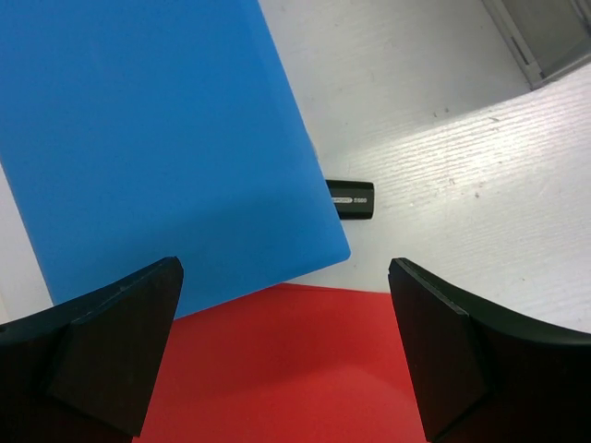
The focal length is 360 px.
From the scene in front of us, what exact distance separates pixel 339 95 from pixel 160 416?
0.26 metres

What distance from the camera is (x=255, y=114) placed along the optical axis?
224 millimetres

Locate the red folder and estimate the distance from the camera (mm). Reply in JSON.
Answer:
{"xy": [277, 378], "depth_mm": 247}

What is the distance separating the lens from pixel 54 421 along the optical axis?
76 mm

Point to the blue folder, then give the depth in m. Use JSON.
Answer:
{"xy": [157, 138], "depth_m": 0.230}

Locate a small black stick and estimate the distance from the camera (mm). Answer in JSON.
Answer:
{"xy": [351, 199], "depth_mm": 229}

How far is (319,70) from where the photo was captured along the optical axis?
0.776ft

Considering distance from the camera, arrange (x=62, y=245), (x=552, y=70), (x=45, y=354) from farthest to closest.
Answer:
(x=62, y=245), (x=552, y=70), (x=45, y=354)

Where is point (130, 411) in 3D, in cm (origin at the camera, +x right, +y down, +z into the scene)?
(-5.0, 5.5, 10.7)

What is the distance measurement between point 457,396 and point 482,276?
0.17m

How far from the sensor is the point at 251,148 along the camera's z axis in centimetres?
22.5

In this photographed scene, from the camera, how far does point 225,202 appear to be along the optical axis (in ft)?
0.75

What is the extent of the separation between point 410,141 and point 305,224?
0.09m

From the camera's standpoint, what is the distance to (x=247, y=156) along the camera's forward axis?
0.740ft

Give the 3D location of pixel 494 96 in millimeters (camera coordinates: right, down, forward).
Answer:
(124, -82, 226)

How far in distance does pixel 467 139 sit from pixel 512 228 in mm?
64

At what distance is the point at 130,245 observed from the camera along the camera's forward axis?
236 millimetres

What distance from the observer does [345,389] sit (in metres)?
0.24

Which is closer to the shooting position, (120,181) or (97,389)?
(97,389)
